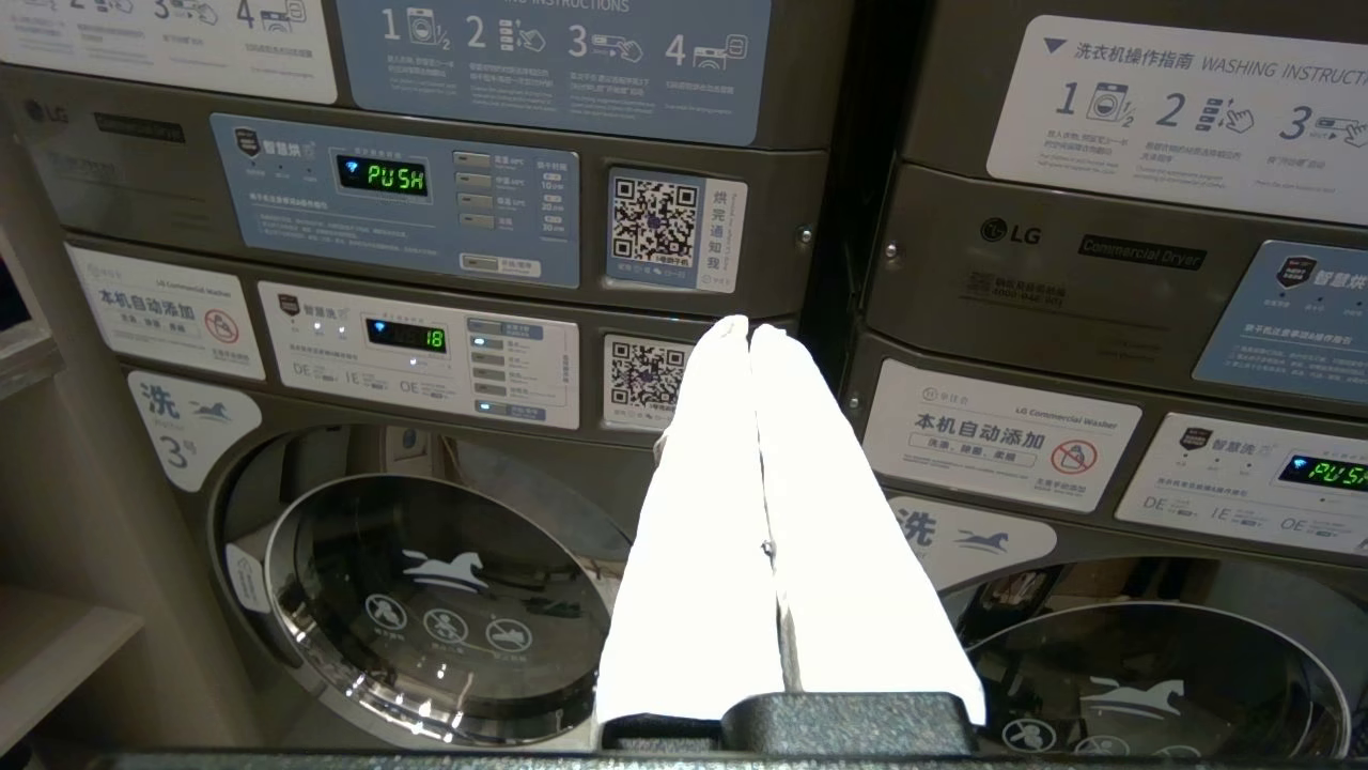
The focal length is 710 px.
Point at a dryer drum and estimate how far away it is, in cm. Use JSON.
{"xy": [439, 607], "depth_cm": 80.1}
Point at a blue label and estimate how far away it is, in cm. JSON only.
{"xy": [634, 67], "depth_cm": 46.1}
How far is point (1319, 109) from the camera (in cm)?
40.4
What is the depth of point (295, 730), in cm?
99.8
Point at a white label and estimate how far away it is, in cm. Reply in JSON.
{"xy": [966, 434], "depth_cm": 56.2}
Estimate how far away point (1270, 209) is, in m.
0.435
